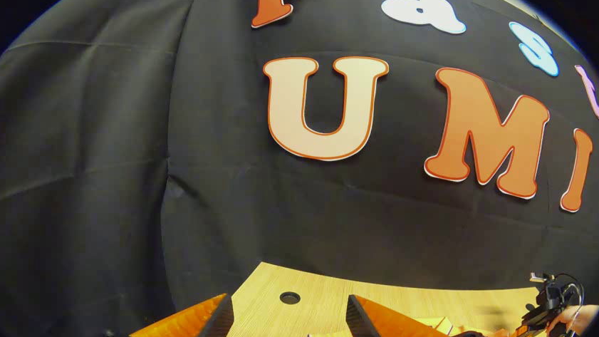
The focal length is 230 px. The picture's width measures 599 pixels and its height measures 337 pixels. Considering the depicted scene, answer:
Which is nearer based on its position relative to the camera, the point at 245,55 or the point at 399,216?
the point at 399,216

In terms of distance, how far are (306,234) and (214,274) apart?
37.2cm

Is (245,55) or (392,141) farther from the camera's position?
(245,55)

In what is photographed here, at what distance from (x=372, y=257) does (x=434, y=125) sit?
17.69 inches

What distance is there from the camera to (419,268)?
0.55 metres

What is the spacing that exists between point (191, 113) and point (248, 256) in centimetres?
55.8

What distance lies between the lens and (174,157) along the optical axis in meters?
0.61

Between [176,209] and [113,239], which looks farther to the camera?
[176,209]

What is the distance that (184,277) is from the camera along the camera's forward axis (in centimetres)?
62.0

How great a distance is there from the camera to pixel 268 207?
688 mm

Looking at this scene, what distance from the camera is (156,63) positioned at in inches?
20.73

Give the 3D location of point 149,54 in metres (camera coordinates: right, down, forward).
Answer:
(-0.437, -0.420, 0.500)

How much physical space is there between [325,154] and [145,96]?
1.781 feet

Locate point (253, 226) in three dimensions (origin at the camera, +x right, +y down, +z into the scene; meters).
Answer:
(-0.149, 0.214, 0.709)

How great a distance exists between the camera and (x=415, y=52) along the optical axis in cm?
45.0

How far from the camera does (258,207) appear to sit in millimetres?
701

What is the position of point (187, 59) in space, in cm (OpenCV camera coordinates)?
(-34.1, -40.9, 58.5)

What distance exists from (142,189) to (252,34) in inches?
25.10

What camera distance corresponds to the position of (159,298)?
1.738 ft

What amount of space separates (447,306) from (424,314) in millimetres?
99

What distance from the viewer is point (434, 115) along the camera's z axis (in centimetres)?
46.3
